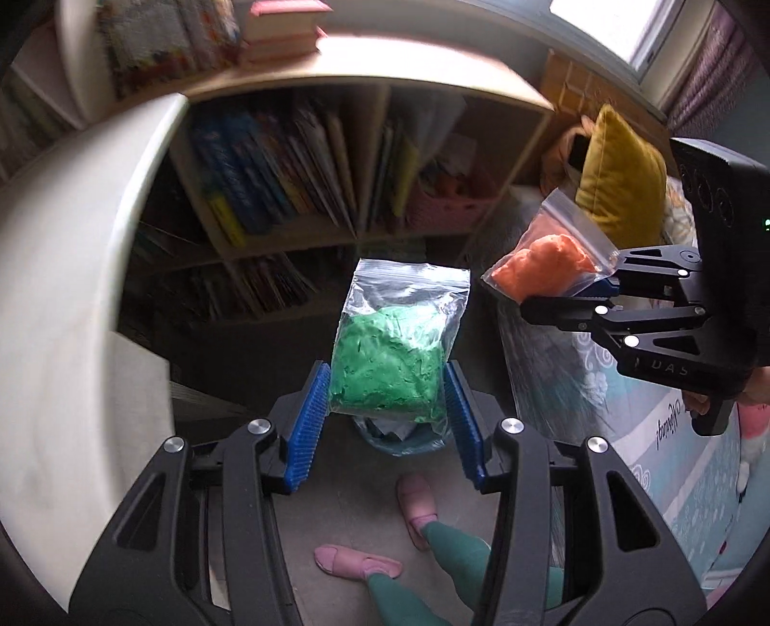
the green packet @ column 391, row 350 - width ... 5 centimeters.
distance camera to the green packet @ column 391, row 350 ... 12 centimeters.
